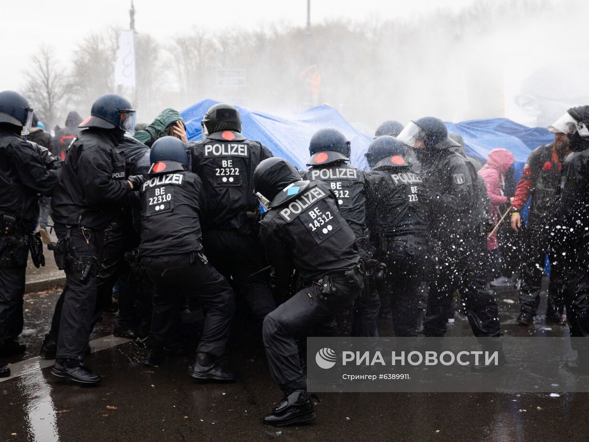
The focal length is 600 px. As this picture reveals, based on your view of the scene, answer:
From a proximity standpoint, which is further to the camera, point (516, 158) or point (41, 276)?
point (516, 158)

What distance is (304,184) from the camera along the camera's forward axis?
3.81m

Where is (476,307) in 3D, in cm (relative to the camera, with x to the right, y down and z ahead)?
(146, 69, 479)

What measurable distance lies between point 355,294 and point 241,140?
167 centimetres

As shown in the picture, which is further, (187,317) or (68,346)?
(187,317)

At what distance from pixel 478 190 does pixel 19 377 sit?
13.2ft

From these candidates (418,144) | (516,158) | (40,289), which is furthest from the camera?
(516,158)

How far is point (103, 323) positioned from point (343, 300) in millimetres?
3164

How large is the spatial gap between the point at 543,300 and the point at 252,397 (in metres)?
4.45

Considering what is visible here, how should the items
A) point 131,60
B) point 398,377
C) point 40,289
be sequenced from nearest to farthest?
point 398,377 < point 40,289 < point 131,60

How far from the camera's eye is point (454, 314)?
6380mm

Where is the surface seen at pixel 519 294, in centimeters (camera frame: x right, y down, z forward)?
(245, 80, 646)

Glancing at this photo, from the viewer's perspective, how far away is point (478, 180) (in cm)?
544

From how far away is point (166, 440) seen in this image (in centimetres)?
345

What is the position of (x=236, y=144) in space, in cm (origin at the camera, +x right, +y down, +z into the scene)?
(-46, -60, 470)

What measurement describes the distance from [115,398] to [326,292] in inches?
65.1

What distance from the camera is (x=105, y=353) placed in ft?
16.6

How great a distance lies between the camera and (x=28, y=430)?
3.56 metres

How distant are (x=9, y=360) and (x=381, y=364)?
2958mm

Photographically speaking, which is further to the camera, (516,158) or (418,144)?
(516,158)

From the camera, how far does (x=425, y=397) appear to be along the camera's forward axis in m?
4.09

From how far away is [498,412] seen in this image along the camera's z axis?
3.83 metres

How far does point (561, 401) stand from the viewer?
3.99m
